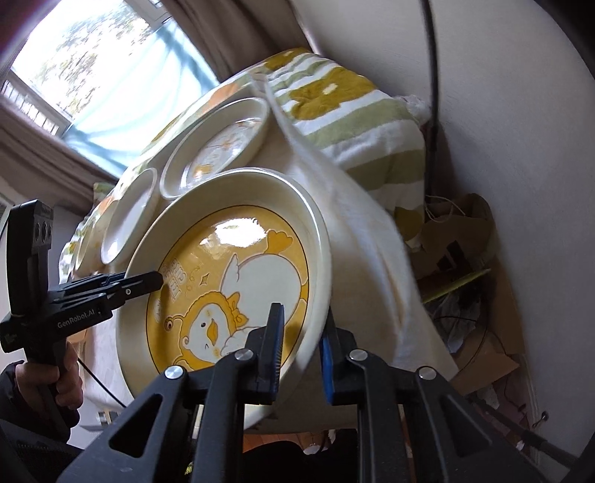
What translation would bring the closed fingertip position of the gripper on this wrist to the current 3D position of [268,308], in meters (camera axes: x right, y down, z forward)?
(-0.019, -0.002, 0.008)

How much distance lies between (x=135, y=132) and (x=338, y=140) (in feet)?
4.640

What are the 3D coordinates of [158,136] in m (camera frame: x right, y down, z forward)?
(-0.729, -0.610, 0.911)

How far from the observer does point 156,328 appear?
16.5cm

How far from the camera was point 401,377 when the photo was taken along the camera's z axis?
0.226 feet

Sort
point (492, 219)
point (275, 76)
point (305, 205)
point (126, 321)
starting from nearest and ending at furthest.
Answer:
point (305, 205) < point (126, 321) < point (492, 219) < point (275, 76)

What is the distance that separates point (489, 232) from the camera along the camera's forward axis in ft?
1.545

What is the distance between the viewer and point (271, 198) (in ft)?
0.517

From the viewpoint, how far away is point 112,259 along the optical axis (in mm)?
239

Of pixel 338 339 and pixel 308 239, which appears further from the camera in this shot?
pixel 308 239

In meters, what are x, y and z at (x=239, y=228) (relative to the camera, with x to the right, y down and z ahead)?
(-0.045, -0.019, 0.172)

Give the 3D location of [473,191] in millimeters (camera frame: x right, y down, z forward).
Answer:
(487, -174, 481)

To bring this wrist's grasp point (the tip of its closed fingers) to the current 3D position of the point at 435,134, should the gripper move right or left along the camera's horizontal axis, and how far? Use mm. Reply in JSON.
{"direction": "right", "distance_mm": 245}

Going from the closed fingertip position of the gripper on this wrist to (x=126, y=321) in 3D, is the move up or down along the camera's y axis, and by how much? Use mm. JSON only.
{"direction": "down", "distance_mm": 23}

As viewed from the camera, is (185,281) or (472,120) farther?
(472,120)

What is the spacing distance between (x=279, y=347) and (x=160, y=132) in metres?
1.280

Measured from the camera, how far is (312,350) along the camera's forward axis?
0.300 ft

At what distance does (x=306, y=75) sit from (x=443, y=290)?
0.823 m

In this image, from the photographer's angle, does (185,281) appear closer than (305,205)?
No

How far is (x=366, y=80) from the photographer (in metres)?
0.451

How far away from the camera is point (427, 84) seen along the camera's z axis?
15.26 inches

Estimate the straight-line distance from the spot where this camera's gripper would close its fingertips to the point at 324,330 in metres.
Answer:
0.035

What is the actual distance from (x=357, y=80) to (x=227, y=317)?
0.622m

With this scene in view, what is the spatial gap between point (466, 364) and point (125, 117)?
2161mm

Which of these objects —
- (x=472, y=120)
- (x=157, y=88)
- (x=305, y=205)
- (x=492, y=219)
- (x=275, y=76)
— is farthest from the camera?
(x=157, y=88)

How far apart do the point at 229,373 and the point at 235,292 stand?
0.291 feet

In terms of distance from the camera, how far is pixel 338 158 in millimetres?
438
